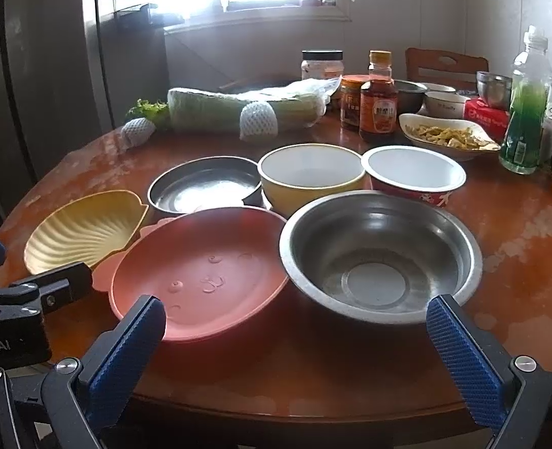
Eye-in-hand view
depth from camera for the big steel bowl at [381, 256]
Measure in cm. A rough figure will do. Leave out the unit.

26

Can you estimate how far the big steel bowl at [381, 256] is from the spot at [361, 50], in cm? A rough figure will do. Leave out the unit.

140

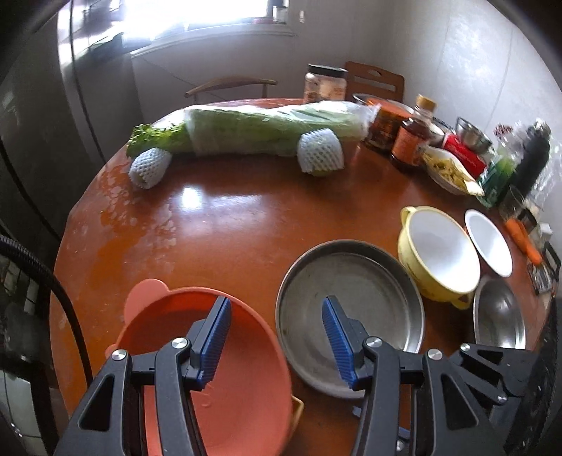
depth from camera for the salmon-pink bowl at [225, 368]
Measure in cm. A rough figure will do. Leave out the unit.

14

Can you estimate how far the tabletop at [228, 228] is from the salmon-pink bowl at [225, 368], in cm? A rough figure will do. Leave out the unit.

15

